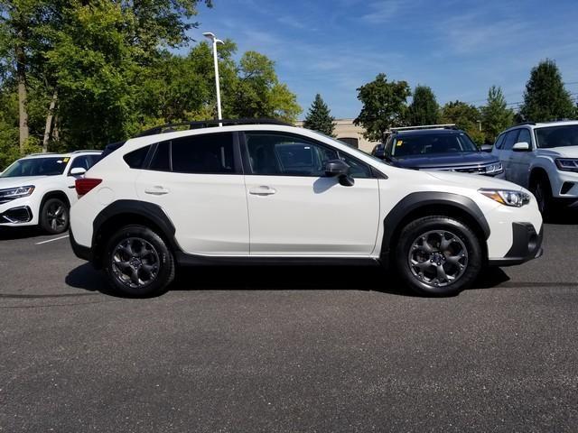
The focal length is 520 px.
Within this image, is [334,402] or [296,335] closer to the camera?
[334,402]

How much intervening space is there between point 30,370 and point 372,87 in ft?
206

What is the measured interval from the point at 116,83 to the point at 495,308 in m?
16.4

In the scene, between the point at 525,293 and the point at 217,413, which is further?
the point at 525,293

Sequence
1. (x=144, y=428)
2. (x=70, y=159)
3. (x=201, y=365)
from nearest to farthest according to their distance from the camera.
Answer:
(x=144, y=428)
(x=201, y=365)
(x=70, y=159)

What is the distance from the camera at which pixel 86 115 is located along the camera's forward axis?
20000 millimetres

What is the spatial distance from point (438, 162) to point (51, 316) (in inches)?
230

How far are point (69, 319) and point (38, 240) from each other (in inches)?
233

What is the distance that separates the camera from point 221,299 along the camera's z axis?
516 centimetres

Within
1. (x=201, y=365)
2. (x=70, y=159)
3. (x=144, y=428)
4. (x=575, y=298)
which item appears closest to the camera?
(x=144, y=428)

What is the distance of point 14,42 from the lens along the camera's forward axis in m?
26.0

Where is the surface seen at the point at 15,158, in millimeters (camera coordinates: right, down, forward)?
(-14084, -3003, 26734)

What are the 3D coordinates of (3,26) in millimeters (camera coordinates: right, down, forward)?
(-14262, -9485, 25875)

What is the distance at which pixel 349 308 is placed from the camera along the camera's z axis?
4.70 m

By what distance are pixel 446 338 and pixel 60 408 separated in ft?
8.78

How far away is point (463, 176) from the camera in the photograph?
510 centimetres

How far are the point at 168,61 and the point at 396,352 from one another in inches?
1060

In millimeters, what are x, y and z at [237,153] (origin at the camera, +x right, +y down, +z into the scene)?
(-517, -625, 5164)

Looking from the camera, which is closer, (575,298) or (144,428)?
(144,428)

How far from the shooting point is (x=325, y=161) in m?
5.04

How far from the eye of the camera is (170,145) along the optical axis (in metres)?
5.33

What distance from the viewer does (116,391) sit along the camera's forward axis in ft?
10.7

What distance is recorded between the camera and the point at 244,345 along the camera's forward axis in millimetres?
3918
